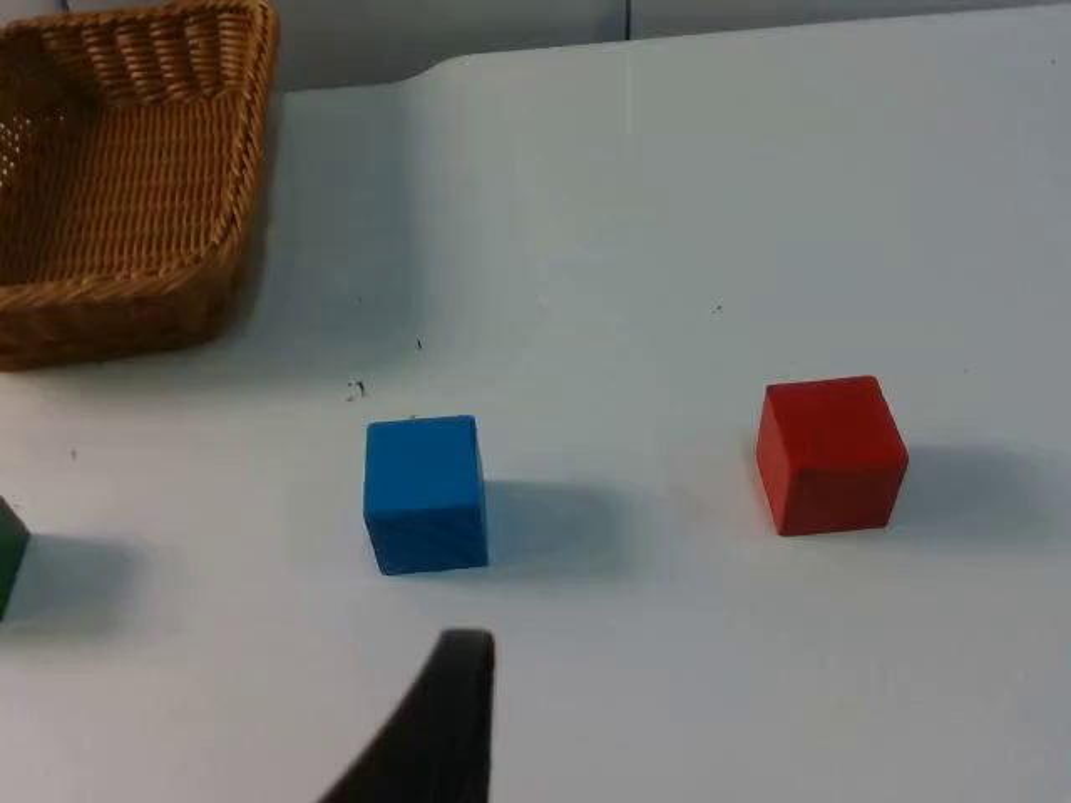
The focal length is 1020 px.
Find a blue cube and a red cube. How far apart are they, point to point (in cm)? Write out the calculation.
Blue cube: at (424, 494), depth ≈ 43.5 cm
Red cube: at (829, 452), depth ≈ 43.2 cm
Offset in the image plane ≈ 17.3 cm
Depth offset = 43.5 - 43.2 = 0.3 cm
Straight-line distance = √(offset in the image plane² + depth offset²) = √(17.3² + 0.3²) = 17.3 cm
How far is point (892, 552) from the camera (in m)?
0.46
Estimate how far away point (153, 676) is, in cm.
44.2
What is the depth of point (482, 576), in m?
0.47
